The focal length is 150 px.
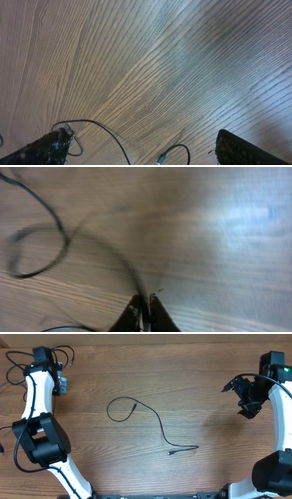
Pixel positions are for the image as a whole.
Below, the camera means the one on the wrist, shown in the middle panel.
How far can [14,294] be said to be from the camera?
0.310 meters

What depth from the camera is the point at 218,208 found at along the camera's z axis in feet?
0.510

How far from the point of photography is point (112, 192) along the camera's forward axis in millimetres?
190

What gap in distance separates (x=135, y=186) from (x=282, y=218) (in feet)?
0.509

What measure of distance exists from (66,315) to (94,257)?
139mm

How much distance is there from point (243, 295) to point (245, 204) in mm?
98

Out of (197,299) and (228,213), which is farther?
(197,299)

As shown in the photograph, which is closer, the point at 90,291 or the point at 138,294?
the point at 138,294

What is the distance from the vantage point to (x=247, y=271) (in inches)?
6.23

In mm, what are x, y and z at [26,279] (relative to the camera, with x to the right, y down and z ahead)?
(-236, 57, 287)

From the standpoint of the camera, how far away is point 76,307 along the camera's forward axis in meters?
0.256

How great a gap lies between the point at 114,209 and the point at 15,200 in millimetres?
195

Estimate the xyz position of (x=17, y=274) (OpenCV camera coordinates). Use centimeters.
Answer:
(-25.7, 4.8, 29.2)

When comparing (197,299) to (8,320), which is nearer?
(197,299)

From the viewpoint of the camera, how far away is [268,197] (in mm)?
139

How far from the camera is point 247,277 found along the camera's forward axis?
15.9 cm

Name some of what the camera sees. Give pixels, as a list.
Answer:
- thin cable [137,281]

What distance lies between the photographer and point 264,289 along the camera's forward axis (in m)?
0.156
